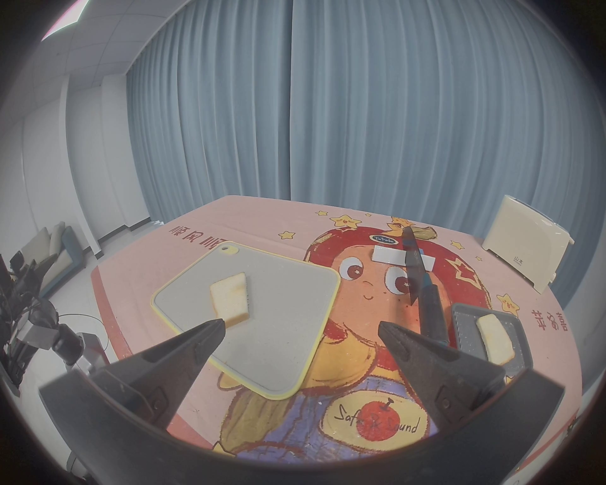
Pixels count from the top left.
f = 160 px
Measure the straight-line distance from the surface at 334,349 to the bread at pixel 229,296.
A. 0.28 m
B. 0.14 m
B. 0.14 m
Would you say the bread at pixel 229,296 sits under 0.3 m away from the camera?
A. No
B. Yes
B. Yes
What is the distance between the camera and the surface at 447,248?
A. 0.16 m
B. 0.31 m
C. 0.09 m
B. 0.31 m
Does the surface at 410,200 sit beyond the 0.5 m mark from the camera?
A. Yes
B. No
A. Yes
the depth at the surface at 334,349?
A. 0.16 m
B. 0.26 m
A. 0.16 m
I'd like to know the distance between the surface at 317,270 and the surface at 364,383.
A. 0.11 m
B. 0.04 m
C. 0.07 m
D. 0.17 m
D. 0.17 m
